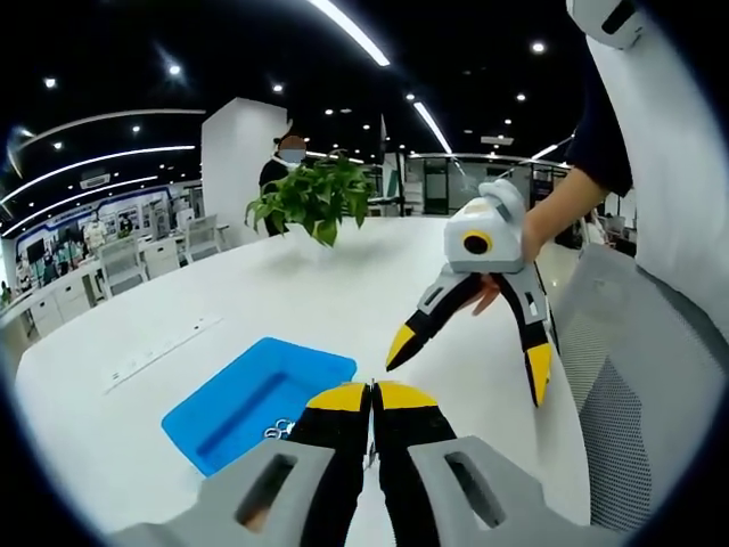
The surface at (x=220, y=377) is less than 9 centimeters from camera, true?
No
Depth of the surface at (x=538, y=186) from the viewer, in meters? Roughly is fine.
4.62 meters
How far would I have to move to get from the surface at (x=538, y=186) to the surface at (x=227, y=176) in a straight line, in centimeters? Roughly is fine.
651 centimeters
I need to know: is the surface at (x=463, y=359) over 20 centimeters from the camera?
Yes
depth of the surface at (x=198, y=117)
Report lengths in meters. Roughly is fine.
2.66 meters
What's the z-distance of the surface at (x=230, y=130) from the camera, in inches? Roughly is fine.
97 inches
